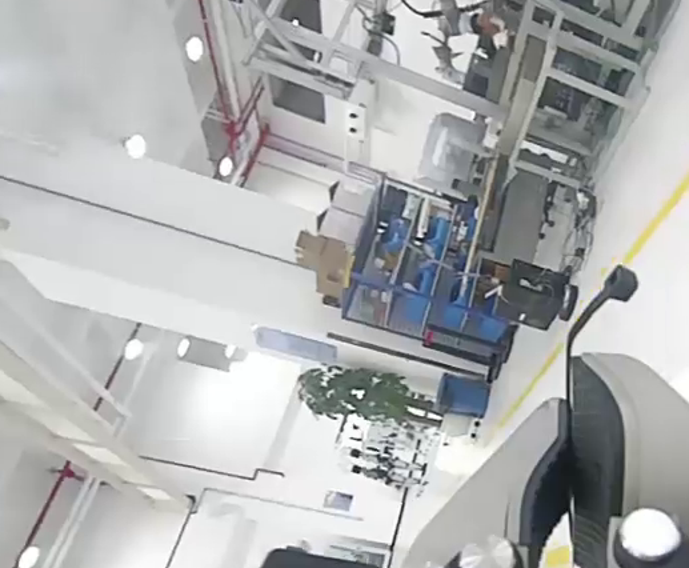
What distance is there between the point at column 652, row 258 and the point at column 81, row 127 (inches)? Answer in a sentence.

The distance of the point at column 652, row 258 from the point at column 81, row 127 is about 220.8 inches.

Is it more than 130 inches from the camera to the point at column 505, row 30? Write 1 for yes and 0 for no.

1

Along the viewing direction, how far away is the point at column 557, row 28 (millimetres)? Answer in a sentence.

The point at column 557, row 28 has a depth from the camera of 3671 millimetres.

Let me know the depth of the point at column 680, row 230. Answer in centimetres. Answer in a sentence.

Looking through the camera, the point at column 680, row 230 is about 225.5 centimetres away.

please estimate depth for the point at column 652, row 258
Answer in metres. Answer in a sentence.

The camera is separated from the point at column 652, row 258 by 2.486 metres.

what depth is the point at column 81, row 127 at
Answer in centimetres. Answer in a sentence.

The point at column 81, row 127 has a depth from the camera of 677.4 centimetres.

